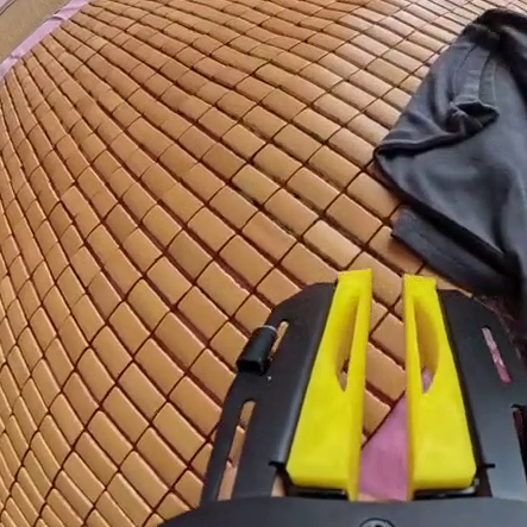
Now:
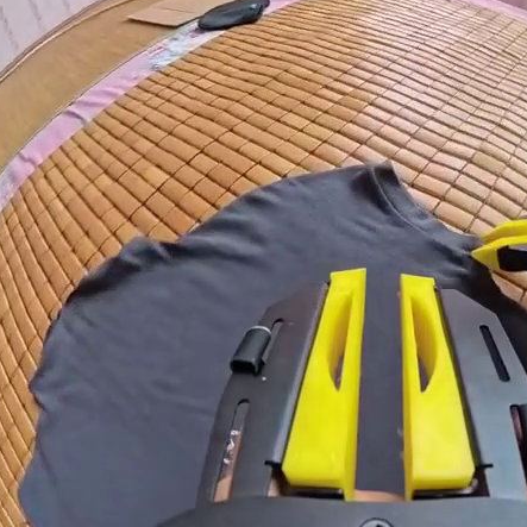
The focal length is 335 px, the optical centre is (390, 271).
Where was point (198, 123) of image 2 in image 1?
[144, 4]
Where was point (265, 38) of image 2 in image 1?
out of view
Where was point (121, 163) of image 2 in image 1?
[80, 42]
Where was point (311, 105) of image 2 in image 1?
out of view
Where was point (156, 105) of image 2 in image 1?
out of view
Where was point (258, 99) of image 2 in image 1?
out of view
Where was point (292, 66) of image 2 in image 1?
out of view
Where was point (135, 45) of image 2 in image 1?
out of view
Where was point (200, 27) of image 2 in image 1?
out of view
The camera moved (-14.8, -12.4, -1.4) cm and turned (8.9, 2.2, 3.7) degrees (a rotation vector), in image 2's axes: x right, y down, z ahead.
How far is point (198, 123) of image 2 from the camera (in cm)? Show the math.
Same point in image 1: (144, 4)
Lens distortion: too large to triangulate
Depth by eye: about 36.7 cm
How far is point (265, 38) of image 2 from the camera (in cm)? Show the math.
Same point in image 1: out of view, so can't triangulate
Depth by eye: about 48.2 cm
